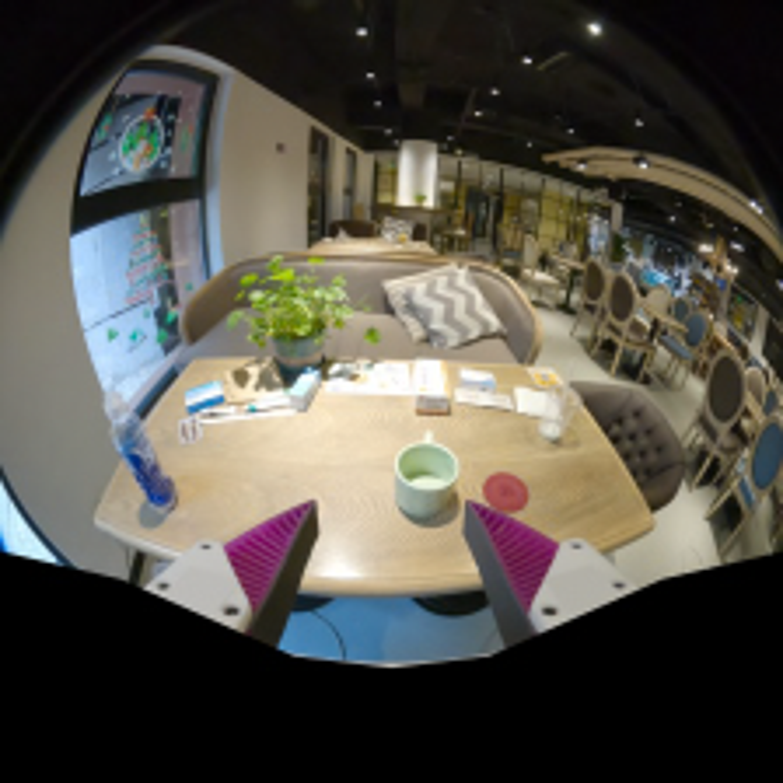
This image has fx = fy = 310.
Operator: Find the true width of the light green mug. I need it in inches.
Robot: about 4.7 in
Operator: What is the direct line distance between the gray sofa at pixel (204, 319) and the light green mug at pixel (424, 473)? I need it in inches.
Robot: about 57.9 in
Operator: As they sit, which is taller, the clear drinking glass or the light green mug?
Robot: the clear drinking glass
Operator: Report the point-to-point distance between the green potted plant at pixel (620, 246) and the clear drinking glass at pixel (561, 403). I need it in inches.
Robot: about 259.7 in
